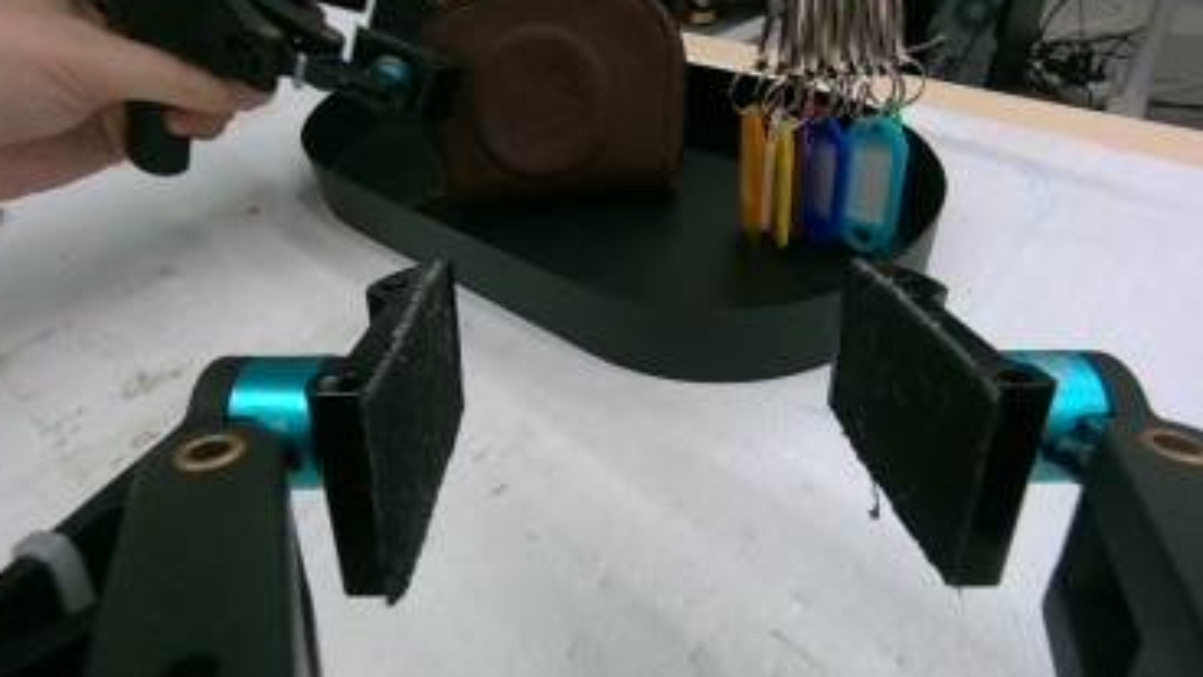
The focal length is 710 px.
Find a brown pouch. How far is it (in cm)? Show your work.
Pixel: (563, 44)
Edge pixels: (460, 92), (685, 74)
Size in pixels = sqrt((685 - 460)^2 + (92 - 74)^2) = 226 px
Physical size ≈ 8.9 cm
Depth = focal length * physical size / size in pixels = 710 * 8.9 / 226 = 28.0 cm
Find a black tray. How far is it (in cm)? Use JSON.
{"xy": [635, 273], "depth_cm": 26.7}
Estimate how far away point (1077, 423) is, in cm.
8.1
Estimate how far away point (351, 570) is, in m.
0.083
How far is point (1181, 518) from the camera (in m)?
0.061
